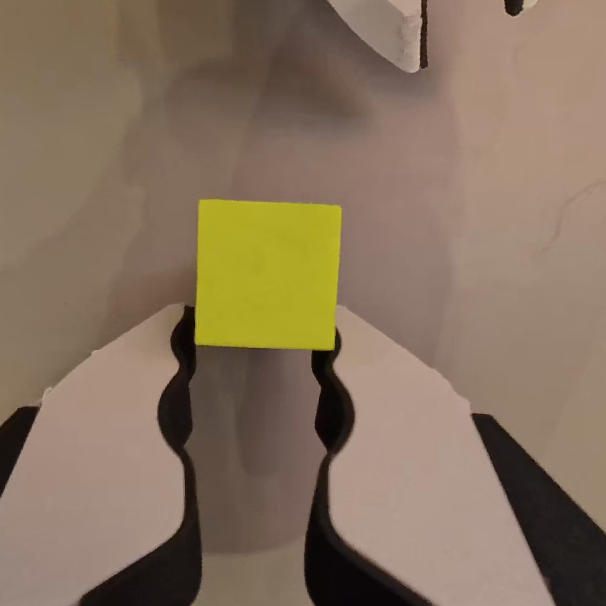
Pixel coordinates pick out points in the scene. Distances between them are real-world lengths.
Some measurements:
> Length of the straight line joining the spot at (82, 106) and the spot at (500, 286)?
~14 cm
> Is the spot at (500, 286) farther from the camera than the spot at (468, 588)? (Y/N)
Y
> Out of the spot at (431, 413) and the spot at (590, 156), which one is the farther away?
the spot at (590, 156)
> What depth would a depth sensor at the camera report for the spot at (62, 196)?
~16 cm
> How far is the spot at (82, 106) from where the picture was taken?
~16 cm
